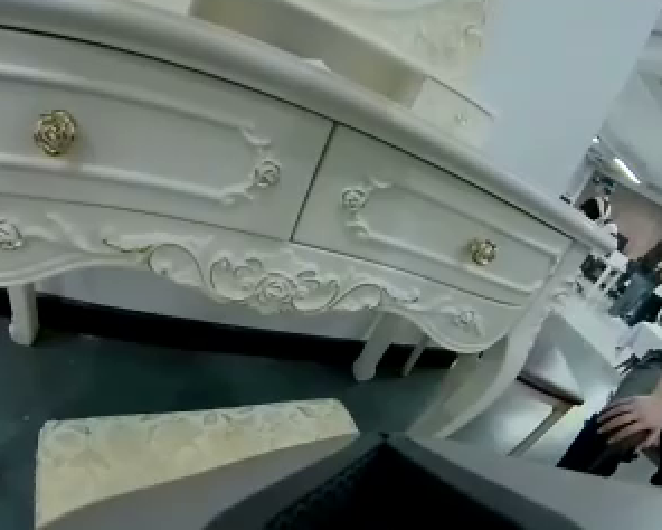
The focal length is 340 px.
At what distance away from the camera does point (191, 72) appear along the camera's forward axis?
0.716 feet

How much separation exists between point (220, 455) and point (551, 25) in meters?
1.007

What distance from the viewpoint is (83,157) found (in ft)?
0.730

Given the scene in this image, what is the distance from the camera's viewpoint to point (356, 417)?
932mm

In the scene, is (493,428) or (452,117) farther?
(493,428)

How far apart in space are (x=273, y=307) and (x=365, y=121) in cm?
20.4

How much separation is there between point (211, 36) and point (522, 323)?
0.549 metres

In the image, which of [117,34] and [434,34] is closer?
[117,34]

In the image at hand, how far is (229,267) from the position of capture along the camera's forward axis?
1.040ft

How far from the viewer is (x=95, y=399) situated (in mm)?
686

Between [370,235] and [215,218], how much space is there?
0.146 m

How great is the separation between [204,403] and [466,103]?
0.874 metres

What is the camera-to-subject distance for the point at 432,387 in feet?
3.734

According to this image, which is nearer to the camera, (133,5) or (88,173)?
(133,5)

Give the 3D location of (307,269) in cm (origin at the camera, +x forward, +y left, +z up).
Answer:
(33.7, 2.4, -0.4)

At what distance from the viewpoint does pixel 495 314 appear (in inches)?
16.62

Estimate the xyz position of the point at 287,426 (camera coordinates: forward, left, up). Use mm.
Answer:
(348, 50, -174)

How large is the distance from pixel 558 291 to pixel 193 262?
1.697 feet

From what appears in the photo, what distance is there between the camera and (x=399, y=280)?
37.3cm

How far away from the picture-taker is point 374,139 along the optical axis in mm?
282

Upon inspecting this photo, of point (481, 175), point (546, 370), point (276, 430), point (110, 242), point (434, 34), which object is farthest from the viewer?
point (546, 370)

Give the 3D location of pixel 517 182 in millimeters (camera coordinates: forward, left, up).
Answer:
(310, -190, 87)

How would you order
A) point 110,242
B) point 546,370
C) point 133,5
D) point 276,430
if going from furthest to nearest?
point 546,370 > point 276,430 > point 110,242 > point 133,5
